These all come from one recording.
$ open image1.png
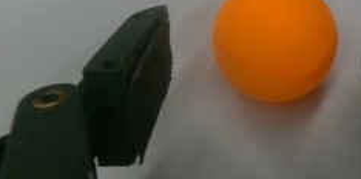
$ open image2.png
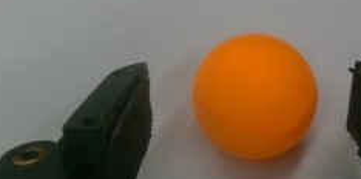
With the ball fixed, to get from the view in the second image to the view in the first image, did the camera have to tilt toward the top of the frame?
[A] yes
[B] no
B

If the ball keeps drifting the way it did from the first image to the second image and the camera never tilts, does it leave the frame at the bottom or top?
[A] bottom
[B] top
A

